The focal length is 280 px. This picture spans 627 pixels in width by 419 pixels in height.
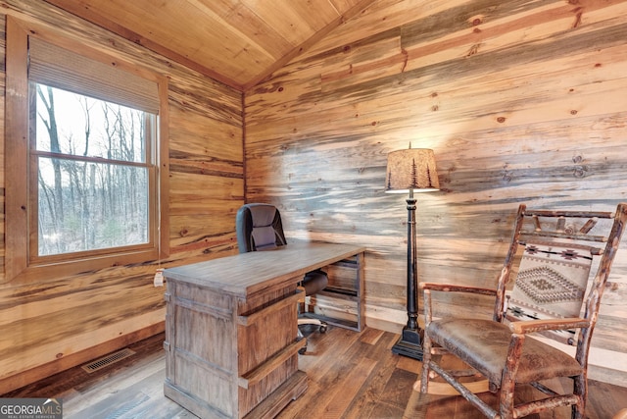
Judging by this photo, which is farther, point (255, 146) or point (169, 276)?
point (255, 146)

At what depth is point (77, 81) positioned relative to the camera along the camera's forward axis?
6.37ft

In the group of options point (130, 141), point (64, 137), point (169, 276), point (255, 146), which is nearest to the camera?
point (169, 276)

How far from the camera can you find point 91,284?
2.06m

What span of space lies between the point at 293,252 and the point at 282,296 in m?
0.65

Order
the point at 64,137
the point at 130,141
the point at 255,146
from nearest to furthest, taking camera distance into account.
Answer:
1. the point at 64,137
2. the point at 130,141
3. the point at 255,146

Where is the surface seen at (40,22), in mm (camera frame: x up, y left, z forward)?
(1220, 1779, 1806)

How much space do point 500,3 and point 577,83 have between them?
0.80 meters

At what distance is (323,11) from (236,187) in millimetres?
1964

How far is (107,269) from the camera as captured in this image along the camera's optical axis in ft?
7.05

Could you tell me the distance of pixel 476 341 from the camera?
137cm

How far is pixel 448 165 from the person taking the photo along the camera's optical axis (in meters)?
2.21

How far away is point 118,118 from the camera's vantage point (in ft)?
7.38

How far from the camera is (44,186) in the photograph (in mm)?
1870

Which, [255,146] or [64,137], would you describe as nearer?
[64,137]

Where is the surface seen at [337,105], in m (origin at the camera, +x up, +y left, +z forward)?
(1.01, -0.23, 2.69)

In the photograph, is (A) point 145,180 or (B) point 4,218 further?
(A) point 145,180

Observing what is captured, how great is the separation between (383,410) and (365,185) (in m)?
1.68

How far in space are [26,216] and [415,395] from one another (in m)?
2.65

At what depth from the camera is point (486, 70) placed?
207 cm

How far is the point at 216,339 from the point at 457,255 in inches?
72.2

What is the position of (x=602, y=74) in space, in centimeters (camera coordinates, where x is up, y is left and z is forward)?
(86, -184, 176)

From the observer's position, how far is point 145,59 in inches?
92.8
